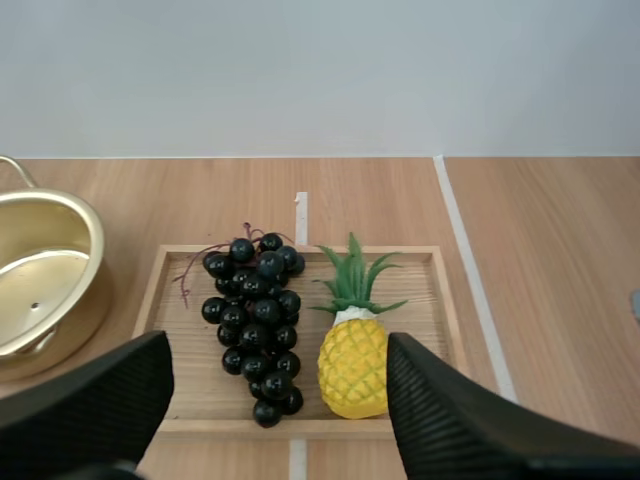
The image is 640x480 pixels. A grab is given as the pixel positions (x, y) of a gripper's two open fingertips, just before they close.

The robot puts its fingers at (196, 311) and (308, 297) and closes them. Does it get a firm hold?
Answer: Yes

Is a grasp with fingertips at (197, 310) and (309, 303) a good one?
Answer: Yes

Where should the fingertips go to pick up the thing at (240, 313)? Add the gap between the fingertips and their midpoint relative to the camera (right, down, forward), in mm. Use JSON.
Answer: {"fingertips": [[197, 313], [310, 312]], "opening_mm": 90, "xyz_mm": [-56, 56, 310]}

